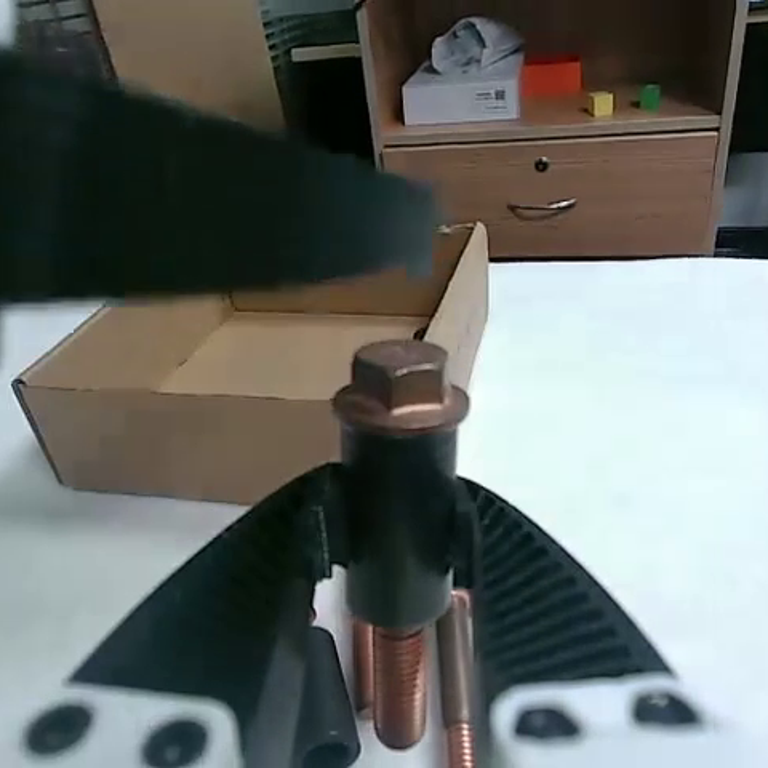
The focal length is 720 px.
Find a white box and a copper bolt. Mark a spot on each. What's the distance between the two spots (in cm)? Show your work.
White box: at (487, 95), depth ≈ 111.7 cm
Copper bolt: at (400, 664), depth ≈ 14.2 cm
Difference in the image plane ≈ 51.3 cm
Depth difference = 111.7 - 14.2 = 97.5 cm
Distance = sqrt(difference in the image plane^2 + depth difference^2) = sqrt(51.3^2 + 97.5^2) = 110.2 cm
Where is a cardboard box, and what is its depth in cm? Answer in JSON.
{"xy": [191, 399], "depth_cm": 24.8}
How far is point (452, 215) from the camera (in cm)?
117.1
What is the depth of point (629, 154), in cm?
105.3
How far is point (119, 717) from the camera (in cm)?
7.4
